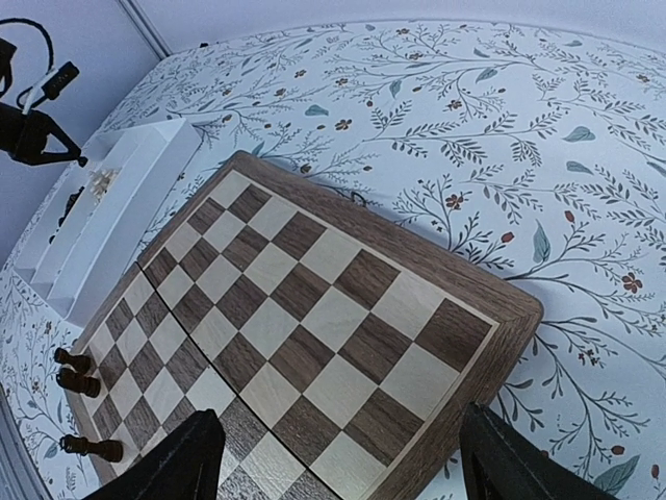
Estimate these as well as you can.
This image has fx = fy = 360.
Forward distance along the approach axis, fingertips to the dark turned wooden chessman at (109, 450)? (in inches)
1.9 in forward.
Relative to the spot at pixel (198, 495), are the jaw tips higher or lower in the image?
The jaw tips are higher in the image.
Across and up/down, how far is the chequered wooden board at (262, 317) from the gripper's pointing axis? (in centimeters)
The alignment correction needed for the chequered wooden board at (262, 317) in the gripper's own frame is 4.6 cm left and 4.4 cm down.
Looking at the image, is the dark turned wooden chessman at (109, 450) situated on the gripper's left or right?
Confirmed: left.
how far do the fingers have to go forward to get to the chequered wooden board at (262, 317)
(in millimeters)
Roughly 116 mm ahead of the tips.
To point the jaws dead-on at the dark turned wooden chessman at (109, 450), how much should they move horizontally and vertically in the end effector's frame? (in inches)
The gripper should go 6.3 in left and 4.8 in down.
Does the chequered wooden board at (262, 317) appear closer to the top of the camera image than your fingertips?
Yes.
